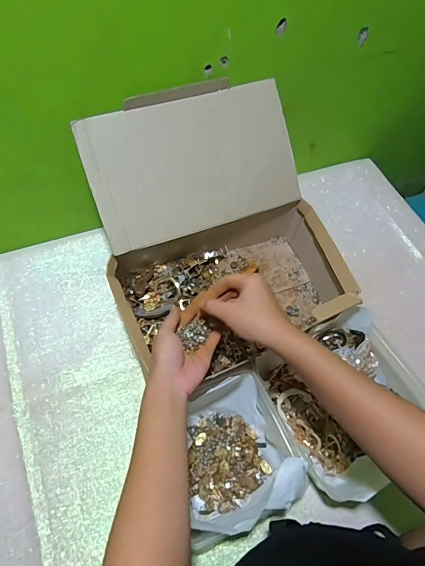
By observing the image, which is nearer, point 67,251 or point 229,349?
point 229,349

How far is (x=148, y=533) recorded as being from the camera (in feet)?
1.05

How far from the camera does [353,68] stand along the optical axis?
0.65 meters

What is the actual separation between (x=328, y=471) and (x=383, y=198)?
1.749 feet

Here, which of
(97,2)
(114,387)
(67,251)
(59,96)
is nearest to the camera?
(97,2)

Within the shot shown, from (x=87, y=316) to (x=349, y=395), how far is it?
0.42 m

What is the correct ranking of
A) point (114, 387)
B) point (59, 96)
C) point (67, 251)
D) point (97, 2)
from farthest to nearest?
point (67, 251)
point (114, 387)
point (59, 96)
point (97, 2)

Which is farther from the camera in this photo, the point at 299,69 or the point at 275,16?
the point at 299,69

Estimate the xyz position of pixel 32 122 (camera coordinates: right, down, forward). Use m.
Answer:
(-0.238, -0.214, 0.514)

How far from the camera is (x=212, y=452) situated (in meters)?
0.51

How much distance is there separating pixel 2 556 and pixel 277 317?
42.8 cm

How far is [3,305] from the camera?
24.87 inches

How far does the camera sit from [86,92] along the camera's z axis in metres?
0.50

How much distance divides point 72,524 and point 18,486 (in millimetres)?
87

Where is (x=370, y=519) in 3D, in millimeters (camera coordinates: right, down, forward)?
(199, 298, 500)

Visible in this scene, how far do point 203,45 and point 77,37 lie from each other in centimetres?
16.3

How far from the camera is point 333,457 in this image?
525mm

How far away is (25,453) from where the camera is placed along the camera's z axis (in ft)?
1.71

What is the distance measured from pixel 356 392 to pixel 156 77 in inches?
18.23

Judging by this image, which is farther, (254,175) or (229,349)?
(254,175)

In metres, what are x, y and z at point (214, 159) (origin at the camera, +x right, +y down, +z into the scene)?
(0.003, -0.191, 0.600)

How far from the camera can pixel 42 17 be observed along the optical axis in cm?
42.5

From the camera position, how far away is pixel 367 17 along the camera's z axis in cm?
58.1
